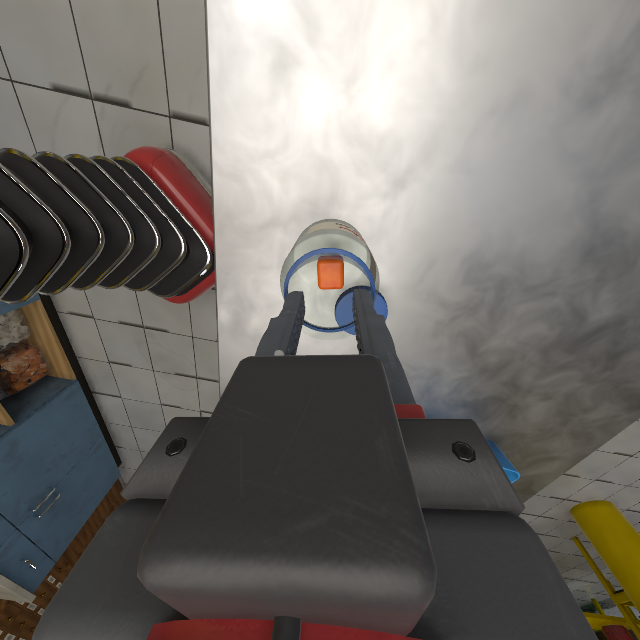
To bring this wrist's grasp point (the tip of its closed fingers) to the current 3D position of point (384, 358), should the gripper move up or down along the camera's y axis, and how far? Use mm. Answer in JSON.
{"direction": "down", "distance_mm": 29}

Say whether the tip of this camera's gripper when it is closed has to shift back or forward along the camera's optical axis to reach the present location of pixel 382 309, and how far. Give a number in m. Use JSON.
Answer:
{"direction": "forward", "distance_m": 0.133}

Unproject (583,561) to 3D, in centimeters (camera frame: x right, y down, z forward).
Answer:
(303.8, 278.4, 273.5)

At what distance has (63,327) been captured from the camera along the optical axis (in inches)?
57.06

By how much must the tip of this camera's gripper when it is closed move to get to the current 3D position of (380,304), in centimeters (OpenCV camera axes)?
(7.0, -0.6, 13.0)

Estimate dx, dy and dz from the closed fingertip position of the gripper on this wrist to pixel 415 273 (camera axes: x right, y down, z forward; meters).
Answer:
(0.111, -0.043, 0.123)

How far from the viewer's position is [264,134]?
23.0cm

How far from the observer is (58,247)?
0.51 m

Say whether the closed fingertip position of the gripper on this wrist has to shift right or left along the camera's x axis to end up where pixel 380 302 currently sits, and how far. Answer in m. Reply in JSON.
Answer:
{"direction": "right", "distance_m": 0.070}

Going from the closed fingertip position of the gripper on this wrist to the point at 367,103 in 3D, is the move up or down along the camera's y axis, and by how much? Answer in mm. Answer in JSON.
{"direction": "up", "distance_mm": 182}

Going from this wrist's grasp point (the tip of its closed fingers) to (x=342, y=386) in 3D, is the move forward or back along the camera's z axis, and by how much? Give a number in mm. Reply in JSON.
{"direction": "back", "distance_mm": 125}

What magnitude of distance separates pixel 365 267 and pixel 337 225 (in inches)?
2.41

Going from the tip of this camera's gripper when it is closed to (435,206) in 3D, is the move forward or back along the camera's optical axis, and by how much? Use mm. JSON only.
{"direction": "forward", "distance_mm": 85}

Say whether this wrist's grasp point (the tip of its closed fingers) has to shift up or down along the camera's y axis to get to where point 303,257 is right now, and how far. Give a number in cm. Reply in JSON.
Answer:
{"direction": "up", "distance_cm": 2.9}

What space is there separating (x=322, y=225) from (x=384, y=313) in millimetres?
148

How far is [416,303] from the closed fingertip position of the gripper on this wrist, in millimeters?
187

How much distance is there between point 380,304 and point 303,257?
0.534 ft

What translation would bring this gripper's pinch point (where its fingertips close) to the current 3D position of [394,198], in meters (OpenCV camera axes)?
(0.073, -0.115, 0.083)

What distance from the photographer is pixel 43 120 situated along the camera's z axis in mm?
933

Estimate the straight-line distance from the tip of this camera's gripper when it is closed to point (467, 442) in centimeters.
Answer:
12.4
